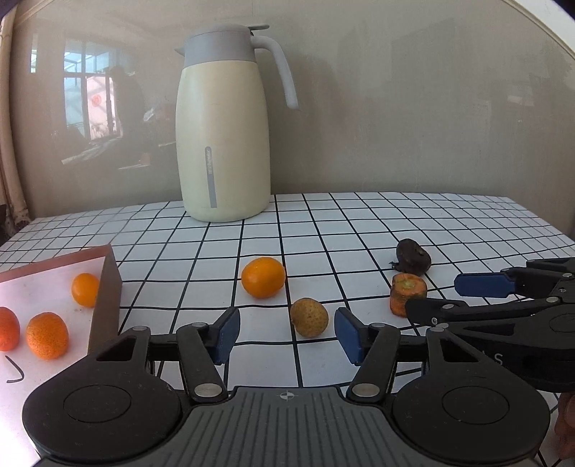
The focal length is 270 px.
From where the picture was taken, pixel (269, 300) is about 8.9 in away.
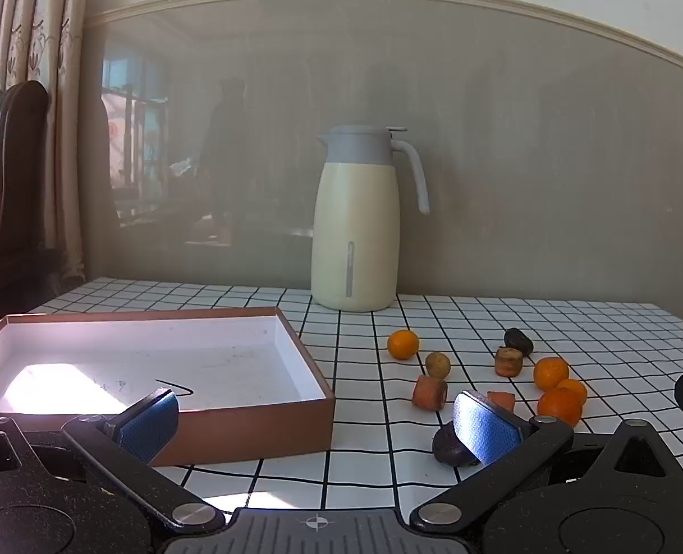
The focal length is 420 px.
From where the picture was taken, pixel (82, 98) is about 27.3 in away.
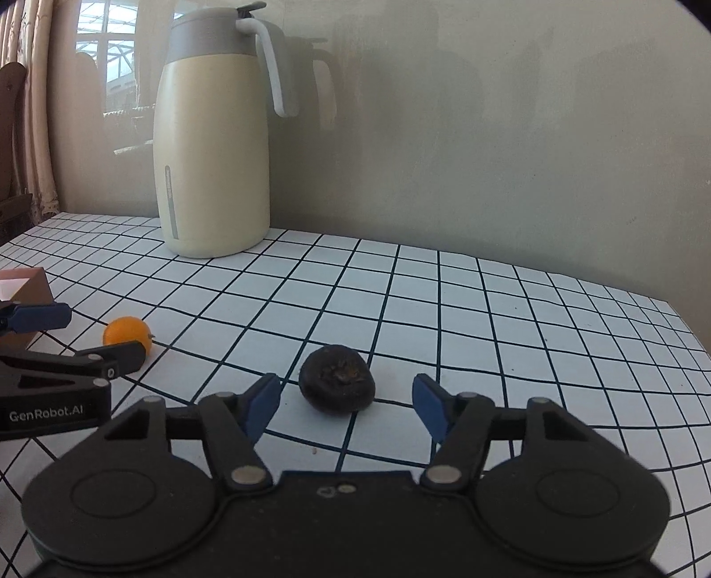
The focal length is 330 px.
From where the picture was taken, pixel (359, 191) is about 15.7 in away.
